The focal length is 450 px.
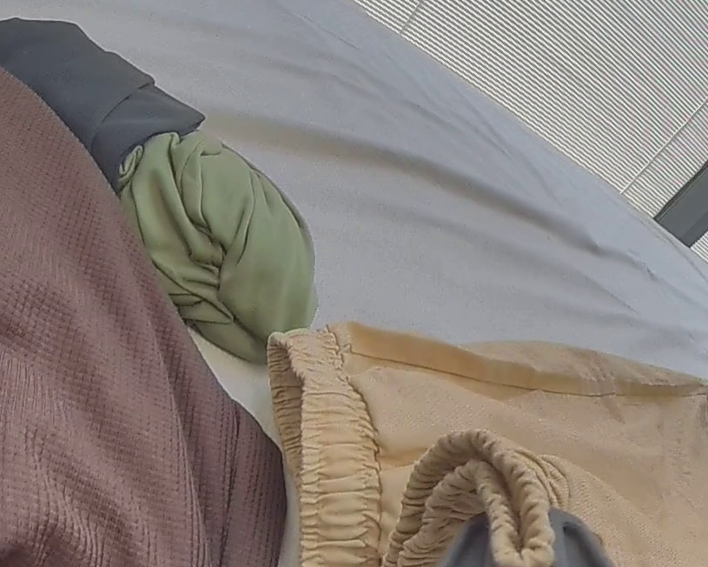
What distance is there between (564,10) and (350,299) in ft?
3.647

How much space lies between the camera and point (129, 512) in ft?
0.425

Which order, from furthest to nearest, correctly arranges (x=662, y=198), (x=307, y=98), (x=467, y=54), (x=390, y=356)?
(x=662, y=198)
(x=467, y=54)
(x=307, y=98)
(x=390, y=356)

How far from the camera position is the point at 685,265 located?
906 millimetres

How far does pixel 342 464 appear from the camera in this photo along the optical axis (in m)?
0.154

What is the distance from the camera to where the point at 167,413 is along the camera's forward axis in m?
0.162

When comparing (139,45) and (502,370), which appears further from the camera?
(139,45)

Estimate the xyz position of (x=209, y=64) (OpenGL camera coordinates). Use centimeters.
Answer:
(-13.8, 19.0, -39.4)

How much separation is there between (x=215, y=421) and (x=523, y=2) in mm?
1196

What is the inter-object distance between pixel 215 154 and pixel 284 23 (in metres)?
0.449

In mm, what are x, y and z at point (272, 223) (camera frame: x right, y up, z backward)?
(-42, 30, -235)

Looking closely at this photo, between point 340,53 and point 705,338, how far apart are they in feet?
2.384

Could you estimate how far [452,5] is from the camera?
40.05 inches

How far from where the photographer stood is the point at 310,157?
14.57 inches

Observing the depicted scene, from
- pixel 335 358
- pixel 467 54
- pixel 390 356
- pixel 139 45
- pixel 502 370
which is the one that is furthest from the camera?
pixel 467 54

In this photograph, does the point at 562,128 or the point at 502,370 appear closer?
the point at 502,370

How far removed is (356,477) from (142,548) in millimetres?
72

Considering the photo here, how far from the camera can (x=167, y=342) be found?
190 mm

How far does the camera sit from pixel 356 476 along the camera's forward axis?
152mm

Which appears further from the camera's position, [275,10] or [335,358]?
[275,10]

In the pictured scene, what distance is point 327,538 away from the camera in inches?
5.61

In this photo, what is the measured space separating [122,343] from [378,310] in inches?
6.25

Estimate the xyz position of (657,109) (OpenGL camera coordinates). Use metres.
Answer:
(0.854, 0.532, -1.059)
